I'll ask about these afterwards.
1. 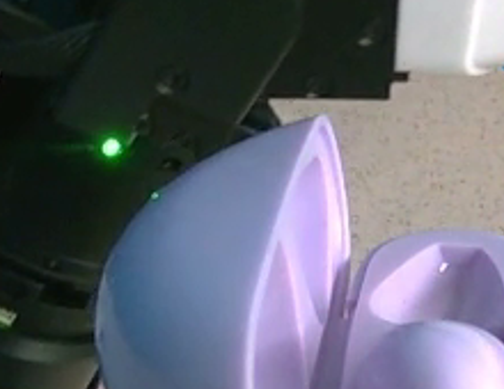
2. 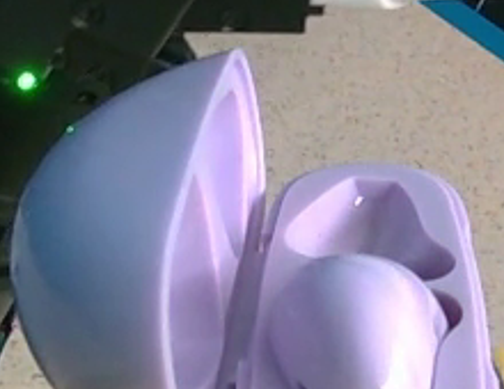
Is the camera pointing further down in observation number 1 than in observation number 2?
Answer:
no
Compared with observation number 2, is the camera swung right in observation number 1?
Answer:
no
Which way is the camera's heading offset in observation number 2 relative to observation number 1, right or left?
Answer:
right
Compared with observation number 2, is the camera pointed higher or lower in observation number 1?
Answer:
higher
